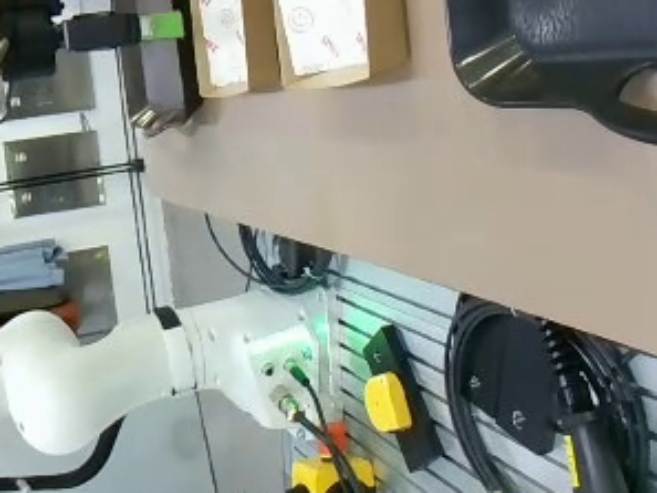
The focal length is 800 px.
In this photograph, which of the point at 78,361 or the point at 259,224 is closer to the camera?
the point at 259,224

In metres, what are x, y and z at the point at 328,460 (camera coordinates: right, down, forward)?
(0.002, 0.260, 0.951)

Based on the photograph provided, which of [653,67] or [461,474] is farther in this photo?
[461,474]

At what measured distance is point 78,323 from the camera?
4397mm

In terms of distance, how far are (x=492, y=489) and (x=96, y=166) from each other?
400.4 cm

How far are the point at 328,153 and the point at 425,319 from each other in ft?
0.850

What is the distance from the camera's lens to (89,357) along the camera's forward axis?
0.920m

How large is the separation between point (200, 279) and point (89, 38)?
3.428 m

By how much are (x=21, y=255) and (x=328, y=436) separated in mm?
3694

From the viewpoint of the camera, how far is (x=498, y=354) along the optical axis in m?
0.650

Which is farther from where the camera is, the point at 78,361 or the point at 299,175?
the point at 78,361

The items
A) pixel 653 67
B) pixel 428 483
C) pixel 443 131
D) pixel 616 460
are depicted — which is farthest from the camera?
pixel 428 483

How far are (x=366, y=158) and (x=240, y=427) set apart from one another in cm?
357.8

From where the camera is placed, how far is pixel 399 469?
872 millimetres

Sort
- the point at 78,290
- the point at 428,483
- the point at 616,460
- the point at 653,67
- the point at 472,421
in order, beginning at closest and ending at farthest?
the point at 653,67, the point at 616,460, the point at 472,421, the point at 428,483, the point at 78,290

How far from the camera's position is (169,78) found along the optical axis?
0.855 metres

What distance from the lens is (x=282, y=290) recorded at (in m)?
1.028

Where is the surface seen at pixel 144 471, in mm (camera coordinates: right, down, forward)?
(-1082, 1341, 4554)

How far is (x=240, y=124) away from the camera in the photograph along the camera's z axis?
74.8 cm

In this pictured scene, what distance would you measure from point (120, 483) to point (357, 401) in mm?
3990

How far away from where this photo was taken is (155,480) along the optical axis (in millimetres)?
4592

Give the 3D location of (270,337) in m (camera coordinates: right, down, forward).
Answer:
(-0.071, 0.113, 0.993)

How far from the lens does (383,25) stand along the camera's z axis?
0.464 metres
